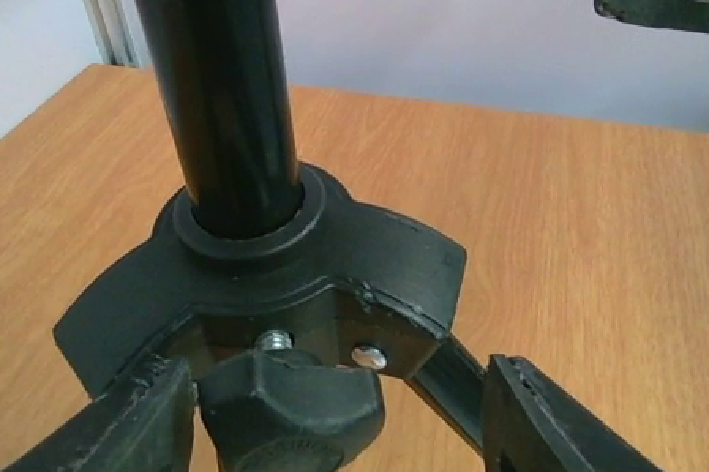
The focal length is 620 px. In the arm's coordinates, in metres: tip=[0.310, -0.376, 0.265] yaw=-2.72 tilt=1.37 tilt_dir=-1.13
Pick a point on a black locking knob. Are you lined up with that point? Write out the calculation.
Black locking knob: pixel (291, 422)
Where the gripper would land if lowered vertically: (337, 391)
Gap right in the image ≈ -0.005 m
Gap up in the image ≈ -0.011 m
Image right, in the arm's axes = (cos(yaw), sin(yaw)) = (cos(-2.72), sin(-2.72)) = (-0.912, -0.409)
Image up, in the arm's axes = (-sin(yaw), cos(yaw)) = (0.409, -0.912)
Move = gap right × image right + gap up × image up = -0.005 × (-0.912, -0.409) + (-0.011) × (0.409, -0.912) = (0.000, 0.012) m
Goal = tip + move = (0.310, -0.376) + (0.000, 0.012) = (0.310, -0.364) m
Distance to move = √(0.000² + 0.012²) = 0.012 m
Lined up (within 0.02 m)? 0.012 < 0.02, so yes
